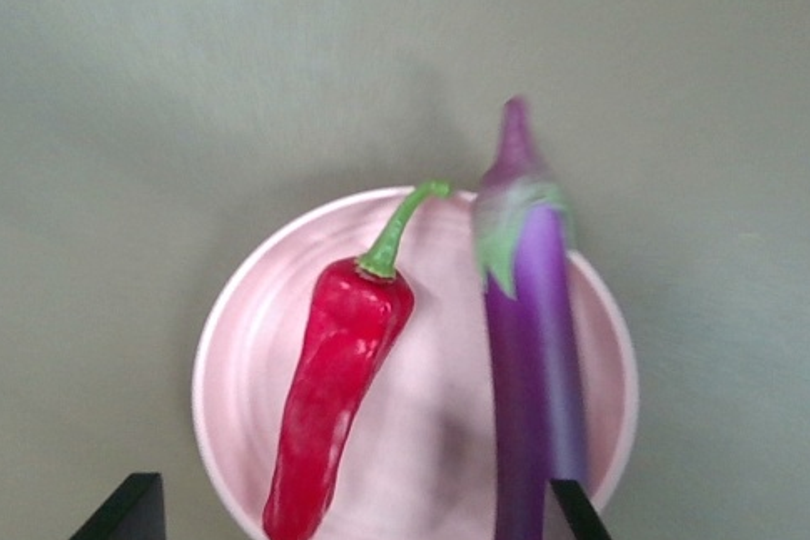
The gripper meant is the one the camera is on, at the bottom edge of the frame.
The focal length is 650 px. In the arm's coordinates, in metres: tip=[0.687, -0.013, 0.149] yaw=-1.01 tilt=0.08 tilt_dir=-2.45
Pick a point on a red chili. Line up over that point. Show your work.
Red chili: pixel (333, 395)
Going straight down, the gripper lands at: (368, 379)
Error right in the picture ≈ -0.015 m
Error up in the picture ≈ -0.006 m
Picture right, in the arm's axes = (cos(yaw), sin(yaw)) = (cos(-1.01), sin(-1.01)) = (0.532, -0.847)
Picture up, in the arm's axes = (-sin(yaw), cos(yaw)) = (0.847, 0.532)
Move = error right × picture right + error up × picture up = -0.015 × (0.532, -0.847) + (-0.006) × (0.847, 0.532) = (-0.013, 0.010) m
Target = tip + move = (0.687, -0.013) + (-0.013, 0.010) = (0.674, -0.003) m
Distance to move = √((-0.013)² + 0.010²) = 0.016 m
Lined up before the move (within 0.02 m)? 0.016 < 0.02, so yes
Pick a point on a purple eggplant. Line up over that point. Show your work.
Purple eggplant: pixel (533, 382)
Going straight down, the gripper lands at: (368, 379)
Error right in the picture ≈ 0.065 m
Error up in the picture ≈ 0.003 m
Picture right, in the arm's axes = (cos(yaw), sin(yaw)) = (cos(-1.01), sin(-1.01)) = (0.532, -0.847)
Picture up, in the arm's axes = (-sin(yaw), cos(yaw)) = (0.847, 0.532)
Move = error right × picture right + error up × picture up = 0.065 × (0.532, -0.847) + 0.003 × (0.847, 0.532) = (0.037, -0.053) m
Target = tip + move = (0.687, -0.013) + (0.037, -0.053) = (0.724, -0.066) m
Distance to move = √(0.037² + (-0.053)²) = 0.065 m
Lined up before the move (within 0.02 m)? 0.065 ≥ 0.02, so no
